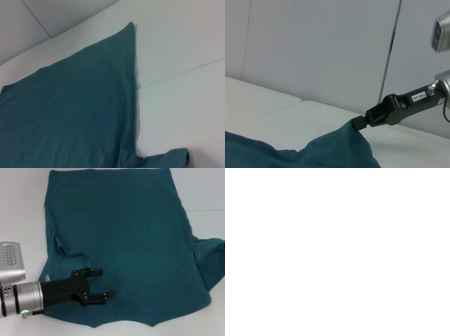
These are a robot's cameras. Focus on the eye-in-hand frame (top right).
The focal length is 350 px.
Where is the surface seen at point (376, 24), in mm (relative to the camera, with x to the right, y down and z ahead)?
(91, -138, 826)

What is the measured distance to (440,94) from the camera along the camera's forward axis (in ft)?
1.803

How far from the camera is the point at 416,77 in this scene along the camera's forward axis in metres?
0.813

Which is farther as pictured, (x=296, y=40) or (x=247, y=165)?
(x=296, y=40)

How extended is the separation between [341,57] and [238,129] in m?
0.340

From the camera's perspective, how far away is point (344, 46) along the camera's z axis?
86.1cm

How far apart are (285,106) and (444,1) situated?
0.417 meters

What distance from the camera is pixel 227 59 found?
38.81 inches

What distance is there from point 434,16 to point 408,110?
1.027 feet

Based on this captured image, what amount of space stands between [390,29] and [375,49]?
57 millimetres

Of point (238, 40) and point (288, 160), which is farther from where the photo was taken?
point (238, 40)

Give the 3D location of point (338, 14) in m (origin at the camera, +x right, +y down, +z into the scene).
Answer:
(0.003, -0.167, 0.854)

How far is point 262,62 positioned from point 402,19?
1.263 ft

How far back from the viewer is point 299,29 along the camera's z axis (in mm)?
895

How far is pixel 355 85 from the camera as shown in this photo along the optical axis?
2.844ft

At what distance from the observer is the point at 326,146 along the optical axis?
55.0cm

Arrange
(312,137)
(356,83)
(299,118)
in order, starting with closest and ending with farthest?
1. (312,137)
2. (299,118)
3. (356,83)

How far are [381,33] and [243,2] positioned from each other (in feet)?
1.246

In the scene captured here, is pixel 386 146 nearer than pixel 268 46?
Yes

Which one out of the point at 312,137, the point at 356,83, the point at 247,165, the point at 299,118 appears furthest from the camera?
the point at 356,83

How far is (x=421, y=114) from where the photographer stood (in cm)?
82.1

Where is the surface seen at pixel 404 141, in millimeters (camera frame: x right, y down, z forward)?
(137, 117, 722)

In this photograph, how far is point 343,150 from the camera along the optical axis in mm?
542
